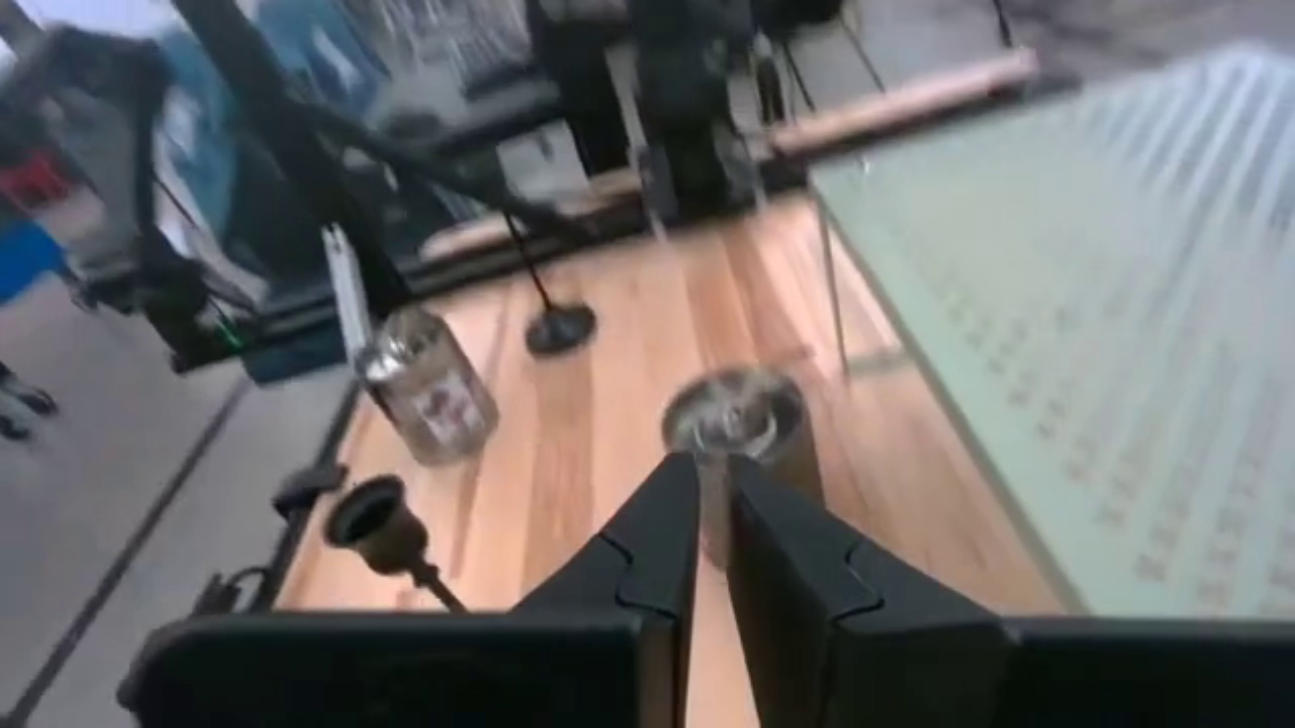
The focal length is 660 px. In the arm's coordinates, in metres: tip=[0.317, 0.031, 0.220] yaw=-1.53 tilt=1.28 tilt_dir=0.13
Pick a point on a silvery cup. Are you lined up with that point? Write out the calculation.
Silvery cup: pixel (741, 417)
Spot straight below the gripper: (792, 710)
Gap right in the image ≈ -0.007 m
Gap up in the image ≈ 0.170 m
Image right, in the arm's axes = (cos(yaw), sin(yaw)) = (cos(-1.53), sin(-1.53)) = (0.041, -0.999)
Image up, in the arm's axes = (-sin(yaw), cos(yaw)) = (0.999, 0.041)
Move = gap right × image right + gap up × image up = -0.007 × (0.041, -0.999) + 0.170 × (0.999, 0.041) = (0.170, 0.014) m
Target = tip + move = (0.317, 0.031) + (0.170, 0.014) = (0.487, 0.045) m
Distance to move = √(0.170² + 0.014²) = 0.171 m
Lined up (within 0.02 m)? 0.171 ≥ 0.02, so no
